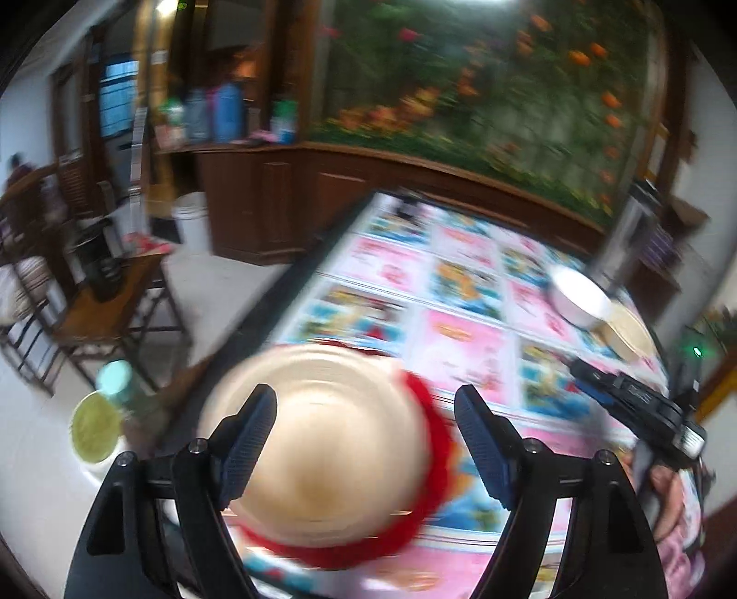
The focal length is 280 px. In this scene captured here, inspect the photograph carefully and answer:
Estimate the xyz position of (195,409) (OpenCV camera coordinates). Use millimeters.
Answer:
(-168, 97, 234)

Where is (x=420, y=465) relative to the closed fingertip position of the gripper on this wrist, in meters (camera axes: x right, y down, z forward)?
(0.035, 0.061, 0.027)

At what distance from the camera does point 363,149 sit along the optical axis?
1.19 m

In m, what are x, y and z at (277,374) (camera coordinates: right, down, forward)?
(-0.061, 0.044, 0.189)

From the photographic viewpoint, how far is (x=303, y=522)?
0.446 feet

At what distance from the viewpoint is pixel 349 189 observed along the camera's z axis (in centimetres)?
134.1

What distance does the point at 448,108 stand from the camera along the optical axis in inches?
39.70

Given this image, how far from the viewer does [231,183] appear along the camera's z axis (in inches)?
50.36

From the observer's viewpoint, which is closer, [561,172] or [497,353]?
[497,353]

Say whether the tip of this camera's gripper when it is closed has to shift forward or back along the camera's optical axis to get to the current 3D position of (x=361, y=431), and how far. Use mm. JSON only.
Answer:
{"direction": "forward", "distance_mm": 62}

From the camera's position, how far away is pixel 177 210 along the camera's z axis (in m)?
1.46

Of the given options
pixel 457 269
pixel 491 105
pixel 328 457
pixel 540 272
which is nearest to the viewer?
pixel 328 457

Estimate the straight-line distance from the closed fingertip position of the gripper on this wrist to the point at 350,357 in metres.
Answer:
0.07

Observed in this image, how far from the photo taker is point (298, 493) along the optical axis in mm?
159

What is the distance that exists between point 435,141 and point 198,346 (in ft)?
4.80

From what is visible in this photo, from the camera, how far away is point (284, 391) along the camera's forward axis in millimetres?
196

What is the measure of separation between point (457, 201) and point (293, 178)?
84.3cm

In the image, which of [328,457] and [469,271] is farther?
[469,271]

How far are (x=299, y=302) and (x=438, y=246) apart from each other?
30.1 cm

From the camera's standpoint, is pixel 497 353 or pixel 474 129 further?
pixel 474 129

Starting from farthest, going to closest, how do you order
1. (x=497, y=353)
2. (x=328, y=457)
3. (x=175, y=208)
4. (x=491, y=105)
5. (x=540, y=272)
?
(x=175, y=208)
(x=491, y=105)
(x=540, y=272)
(x=497, y=353)
(x=328, y=457)

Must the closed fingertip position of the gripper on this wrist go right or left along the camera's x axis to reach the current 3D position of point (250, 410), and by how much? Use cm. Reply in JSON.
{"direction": "left", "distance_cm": 4.0}

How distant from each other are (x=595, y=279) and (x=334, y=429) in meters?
0.68

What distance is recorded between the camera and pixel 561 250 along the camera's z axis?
2.095ft

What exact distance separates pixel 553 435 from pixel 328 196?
1.43 metres

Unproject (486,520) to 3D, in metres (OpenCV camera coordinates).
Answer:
(0.108, 0.186, 0.186)

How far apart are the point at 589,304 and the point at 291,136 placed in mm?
1395
